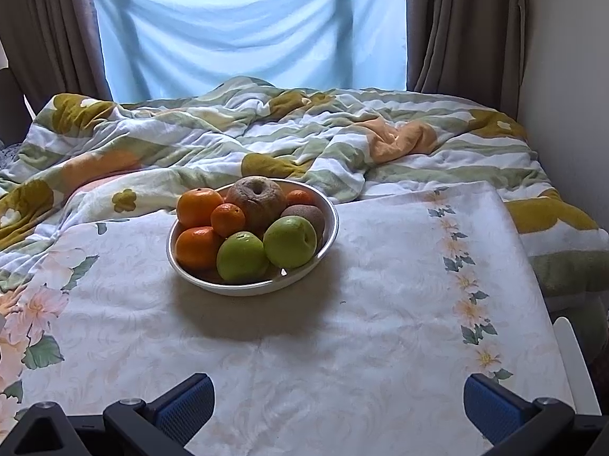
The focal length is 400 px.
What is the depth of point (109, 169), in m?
0.895
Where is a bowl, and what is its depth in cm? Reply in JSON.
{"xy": [276, 280], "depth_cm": 36.5}
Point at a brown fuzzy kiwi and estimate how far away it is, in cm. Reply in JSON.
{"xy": [261, 199], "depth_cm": 41.3}
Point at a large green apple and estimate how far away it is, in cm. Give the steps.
Pixel: (291, 237)
Edges: (264, 248), (316, 235)
Size in the image = sqrt((316 - 264)**2 + (248 - 235)**2) = 54 px
Real size ~ 5.0 cm
Distance = focal length * real size / size in the image = 400 * 5.0 / 54 = 37.0 cm
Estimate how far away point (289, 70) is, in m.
1.422
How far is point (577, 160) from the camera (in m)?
0.916
